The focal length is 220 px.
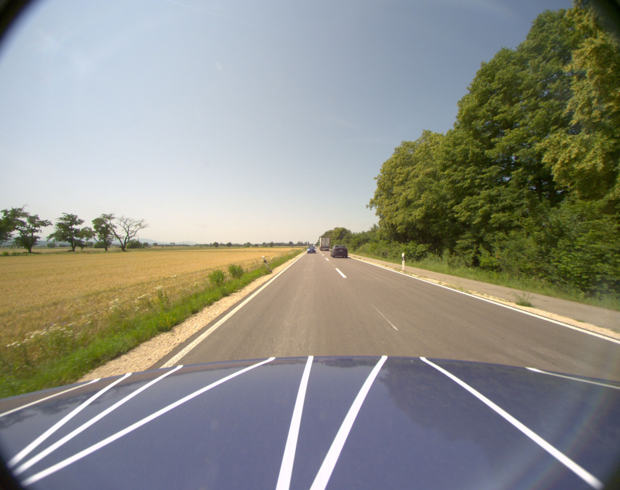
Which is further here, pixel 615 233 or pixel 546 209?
pixel 546 209

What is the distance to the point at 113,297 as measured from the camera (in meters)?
7.71

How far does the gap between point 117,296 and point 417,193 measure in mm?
23245

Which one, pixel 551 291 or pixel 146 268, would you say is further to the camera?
pixel 146 268

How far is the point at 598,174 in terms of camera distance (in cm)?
766

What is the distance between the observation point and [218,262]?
2371 centimetres

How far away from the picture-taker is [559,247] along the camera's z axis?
8.22 meters

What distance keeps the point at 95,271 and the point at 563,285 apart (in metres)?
27.3

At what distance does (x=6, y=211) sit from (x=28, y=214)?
2.95 meters

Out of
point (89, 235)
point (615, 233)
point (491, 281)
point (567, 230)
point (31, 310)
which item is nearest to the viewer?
point (31, 310)

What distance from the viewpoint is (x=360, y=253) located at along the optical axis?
4109 cm

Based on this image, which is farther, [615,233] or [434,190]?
[434,190]

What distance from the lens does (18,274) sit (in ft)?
47.9

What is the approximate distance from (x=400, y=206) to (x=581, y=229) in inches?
663

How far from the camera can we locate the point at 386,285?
9.06 metres

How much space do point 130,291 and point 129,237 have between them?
91450 mm

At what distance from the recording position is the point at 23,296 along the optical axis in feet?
26.8

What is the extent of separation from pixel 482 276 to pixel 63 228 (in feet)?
360

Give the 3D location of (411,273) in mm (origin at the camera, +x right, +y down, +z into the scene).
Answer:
(6625, 1728, 14328)

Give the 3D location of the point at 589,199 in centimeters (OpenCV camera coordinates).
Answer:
(1046, -181, 818)

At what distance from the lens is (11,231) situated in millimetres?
47283

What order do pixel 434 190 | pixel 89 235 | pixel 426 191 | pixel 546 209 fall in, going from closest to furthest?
pixel 546 209, pixel 434 190, pixel 426 191, pixel 89 235

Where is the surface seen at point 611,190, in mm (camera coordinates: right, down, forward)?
(11373, -2167, 8237)
